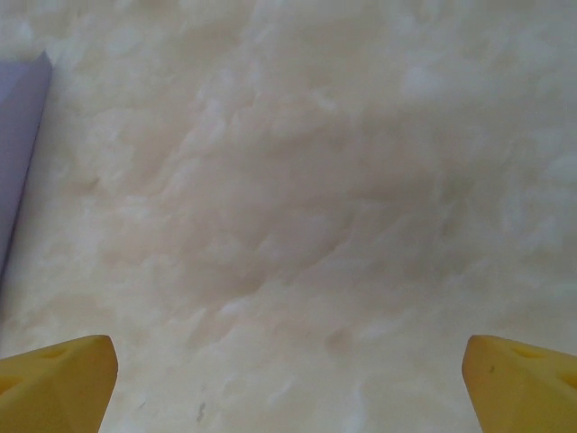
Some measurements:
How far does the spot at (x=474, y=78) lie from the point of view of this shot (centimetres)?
Its depth is about 17.9 cm.
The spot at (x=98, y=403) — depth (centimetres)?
I'd say 8.6 cm.
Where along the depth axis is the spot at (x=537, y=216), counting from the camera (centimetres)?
Depth: 15.9 cm.
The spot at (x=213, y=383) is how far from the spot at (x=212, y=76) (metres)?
My estimate is 0.171 m.
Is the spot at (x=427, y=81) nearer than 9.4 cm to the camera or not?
no
